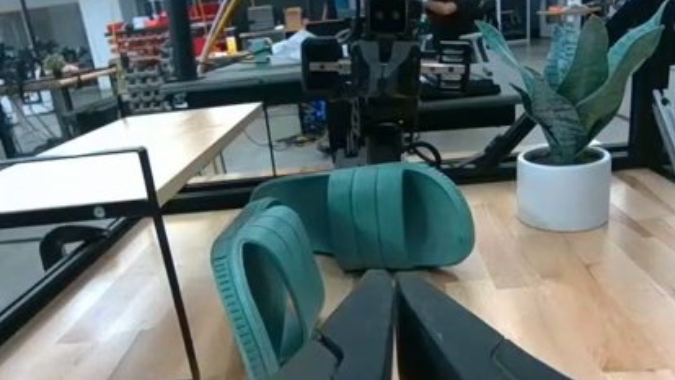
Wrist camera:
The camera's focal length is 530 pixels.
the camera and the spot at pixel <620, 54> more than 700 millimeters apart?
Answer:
Nope.
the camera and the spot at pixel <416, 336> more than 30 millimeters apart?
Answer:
Yep.
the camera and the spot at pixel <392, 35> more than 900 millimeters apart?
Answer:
Nope.
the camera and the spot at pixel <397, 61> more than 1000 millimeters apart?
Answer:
Nope.
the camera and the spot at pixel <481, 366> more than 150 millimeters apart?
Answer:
Nope.
